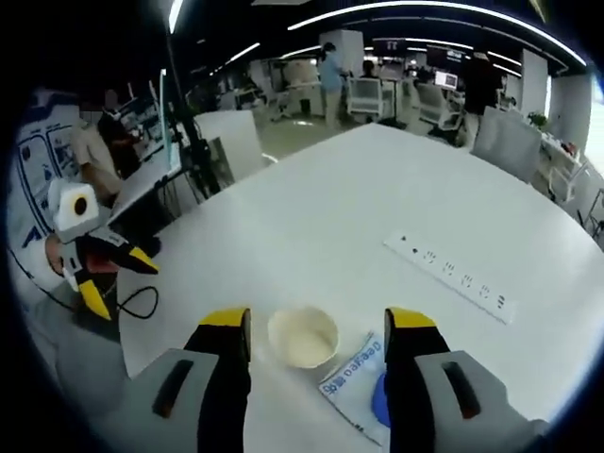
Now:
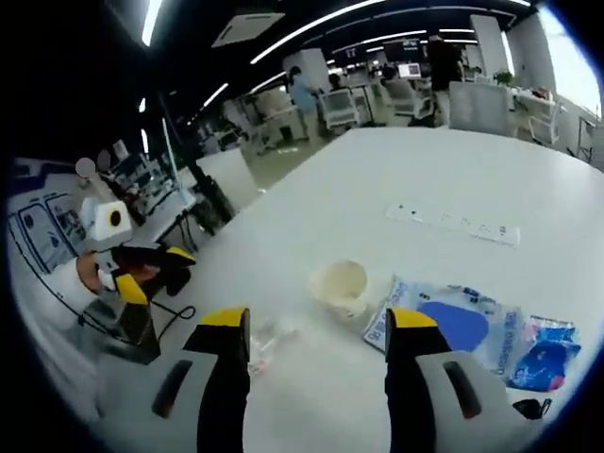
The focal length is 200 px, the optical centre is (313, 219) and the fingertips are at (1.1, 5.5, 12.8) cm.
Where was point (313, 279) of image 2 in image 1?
[273, 323]
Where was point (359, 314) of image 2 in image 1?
[320, 363]
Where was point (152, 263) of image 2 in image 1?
[115, 261]
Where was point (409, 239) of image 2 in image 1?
[400, 284]
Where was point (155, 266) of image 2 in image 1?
[117, 264]
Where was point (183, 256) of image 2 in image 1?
[143, 261]
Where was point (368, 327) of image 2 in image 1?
[326, 379]
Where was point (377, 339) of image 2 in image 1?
[332, 392]
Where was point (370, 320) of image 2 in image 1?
[330, 372]
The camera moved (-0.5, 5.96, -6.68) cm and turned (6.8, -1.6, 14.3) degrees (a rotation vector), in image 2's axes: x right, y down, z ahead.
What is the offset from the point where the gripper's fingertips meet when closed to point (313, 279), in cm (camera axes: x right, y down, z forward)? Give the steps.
In image 1: (273, 323)
Lens distortion: too large to triangulate
Depth by eye ≈ 24.5 cm
Right of the camera ≈ 0.1 cm
Down from the camera ≈ 7.6 cm
Offset = (right, down, depth) - fingertips = (0.1, 7.6, 24.5) - (1.1, 5.5, 12.8) = (-1.0, 2.1, 11.7) cm
Between the fingers? no
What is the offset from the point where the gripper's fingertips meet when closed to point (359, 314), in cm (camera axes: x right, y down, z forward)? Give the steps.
In image 1: (320, 363)
Lens distortion: too large to triangulate
Depth by eye ≈ 25.0 cm
Right of the camera ≈ 6.3 cm
Down from the camera ≈ 13.2 cm
Offset = (right, down, depth) - fingertips = (6.3, 13.2, 25.0) - (1.1, 5.5, 12.8) = (5.2, 7.7, 12.2) cm
Between the fingers? no
